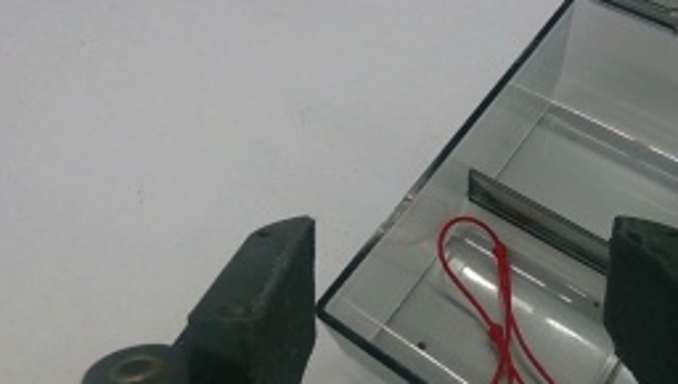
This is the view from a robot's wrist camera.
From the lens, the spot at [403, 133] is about 0.207 m away.
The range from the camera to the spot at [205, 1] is 0.264 m.
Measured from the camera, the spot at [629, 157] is 0.182 m away.
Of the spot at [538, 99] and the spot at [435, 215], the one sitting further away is the spot at [538, 99].
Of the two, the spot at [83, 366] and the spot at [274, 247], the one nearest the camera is the spot at [274, 247].
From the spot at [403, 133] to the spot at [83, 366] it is 0.127 m.
